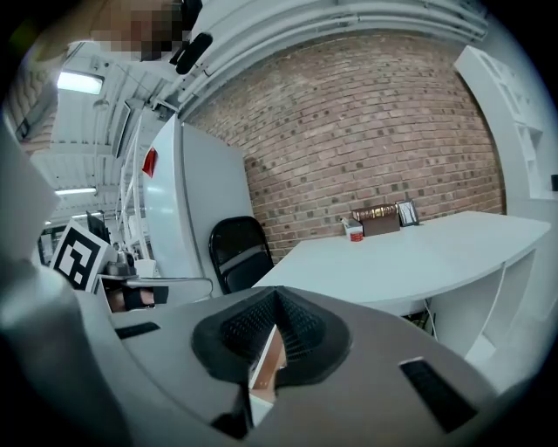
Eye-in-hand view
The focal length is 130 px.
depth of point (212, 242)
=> 0.548 m
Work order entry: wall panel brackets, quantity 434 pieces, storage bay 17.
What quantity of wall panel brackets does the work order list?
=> 434 pieces
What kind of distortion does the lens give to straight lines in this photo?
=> Curved, fisheye-like distortion
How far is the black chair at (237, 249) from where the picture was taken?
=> 0.673 m
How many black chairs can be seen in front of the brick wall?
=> One black chair
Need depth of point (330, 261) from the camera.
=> 0.474 m
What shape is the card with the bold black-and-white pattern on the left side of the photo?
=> The patterned card is square.
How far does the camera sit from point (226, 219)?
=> 0.643 m
